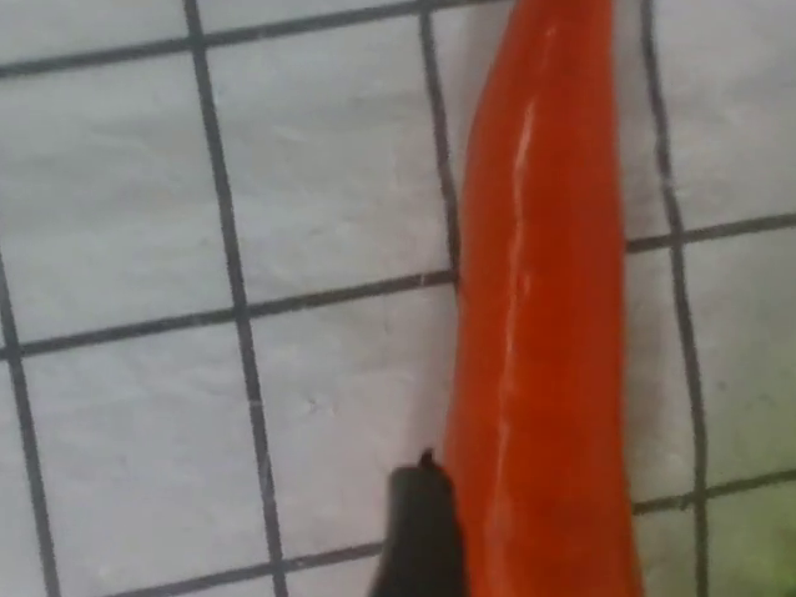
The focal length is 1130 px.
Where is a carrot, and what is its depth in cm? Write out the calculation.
Pixel: (534, 458)
Edges: (460, 320), (621, 311)
Apparent span = sqrt((621 - 460)**2 + (320 - 311)**2) = 161 px
Real span ~ 2.8 cm
Depth = focal length * real span / apparent span = 1130 * 2.8 / 161 = 19.7 cm
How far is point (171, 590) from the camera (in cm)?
21.4
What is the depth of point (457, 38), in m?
0.22
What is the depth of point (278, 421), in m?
0.21
